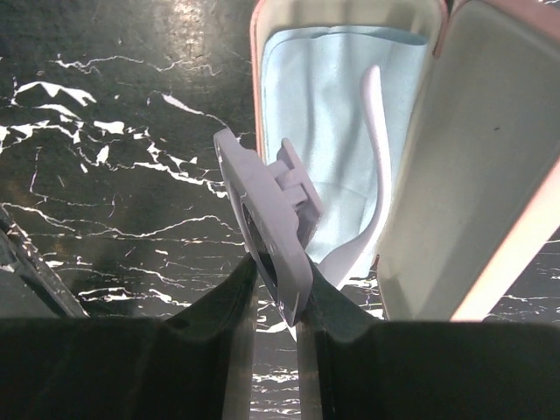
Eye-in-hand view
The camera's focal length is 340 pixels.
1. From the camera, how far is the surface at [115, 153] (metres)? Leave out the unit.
0.179
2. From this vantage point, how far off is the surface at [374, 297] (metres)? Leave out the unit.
0.275
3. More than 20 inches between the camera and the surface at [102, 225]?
No.
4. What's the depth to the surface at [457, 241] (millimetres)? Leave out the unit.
121
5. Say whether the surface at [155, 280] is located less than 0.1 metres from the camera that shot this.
No.
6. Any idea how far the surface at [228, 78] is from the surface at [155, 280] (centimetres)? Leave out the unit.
17.7
